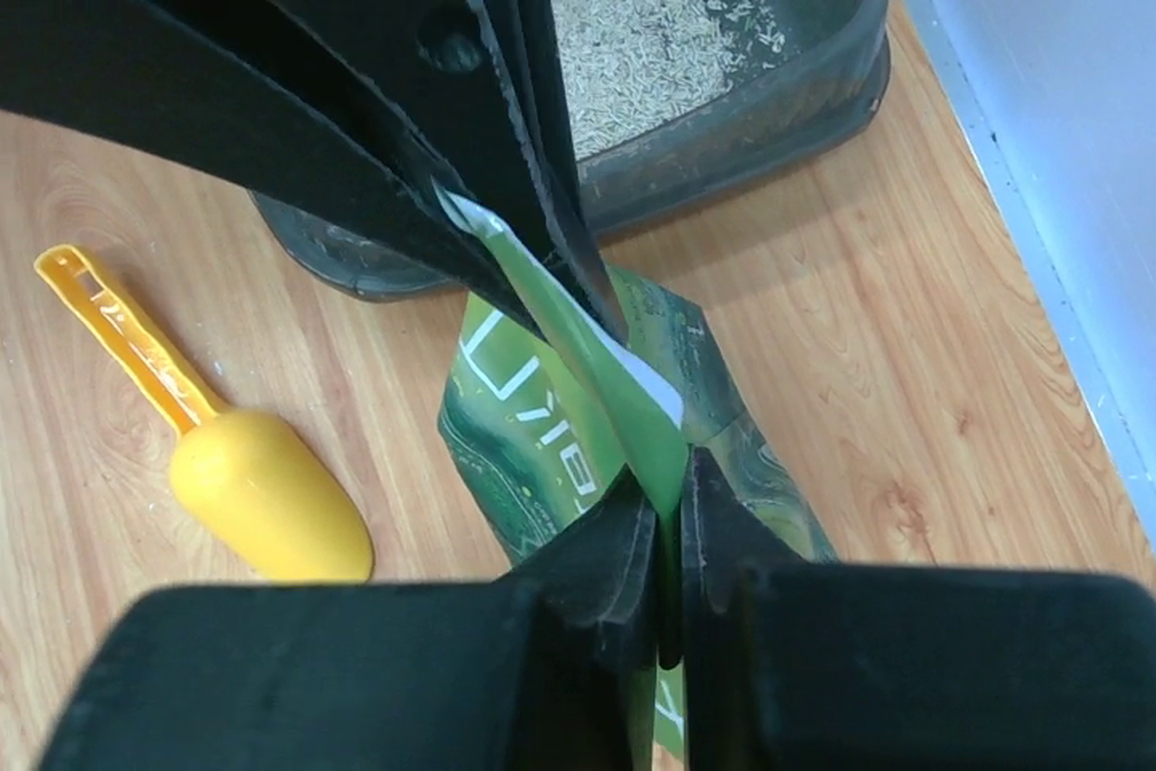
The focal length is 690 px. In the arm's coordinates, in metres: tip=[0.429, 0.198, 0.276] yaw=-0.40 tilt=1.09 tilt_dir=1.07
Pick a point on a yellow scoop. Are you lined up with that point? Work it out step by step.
Yellow scoop: pixel (252, 482)
Where the gripper would land if lowered vertically: (641, 464)
Offset right in the picture: about -0.160 m
Offset up in the picture: about 0.007 m, ignoring height (the point only appears below the landing spot because of the viewpoint)
Picture right, in the arm's axes = (cos(yaw), sin(yaw)) = (cos(-0.40), sin(-0.40)) = (0.921, -0.389)
Picture up, in the arm's axes = (-sin(yaw), cos(yaw)) = (0.389, 0.921)
Move = offset right * picture right + offset up * picture up = -0.160 * (0.921, -0.389) + 0.007 * (0.389, 0.921) = (-0.145, 0.069) m
Goal = tip + move = (0.429, 0.198) + (-0.145, 0.069) = (0.284, 0.267) m
Distance to move = sqrt((-0.145)^2 + 0.069^2) = 0.161 m
Lined up (within 0.02 m)? 0.161 >= 0.02, so no
